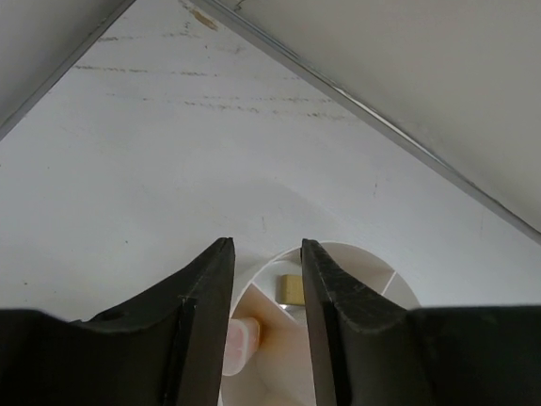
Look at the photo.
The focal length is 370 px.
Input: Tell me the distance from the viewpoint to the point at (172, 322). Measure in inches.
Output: About 2.8 inches.
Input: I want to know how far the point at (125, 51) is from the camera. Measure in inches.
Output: About 13.0 inches.
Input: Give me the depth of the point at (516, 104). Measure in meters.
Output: About 0.339 meters.
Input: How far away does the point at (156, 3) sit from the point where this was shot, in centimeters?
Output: About 35.5 centimeters.
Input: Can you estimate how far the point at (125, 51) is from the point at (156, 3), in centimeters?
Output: About 6.5 centimeters.
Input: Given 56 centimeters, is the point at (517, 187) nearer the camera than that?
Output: Yes.
